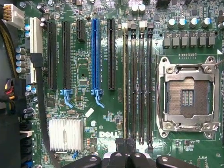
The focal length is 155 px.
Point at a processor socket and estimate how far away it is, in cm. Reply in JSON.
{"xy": [188, 97], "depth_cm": 19.1}
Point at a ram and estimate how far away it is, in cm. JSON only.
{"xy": [125, 82], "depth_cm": 19.6}
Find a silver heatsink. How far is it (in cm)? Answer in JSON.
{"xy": [66, 134], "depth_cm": 20.1}
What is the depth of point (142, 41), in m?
0.19
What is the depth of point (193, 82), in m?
0.19
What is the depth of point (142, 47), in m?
0.20
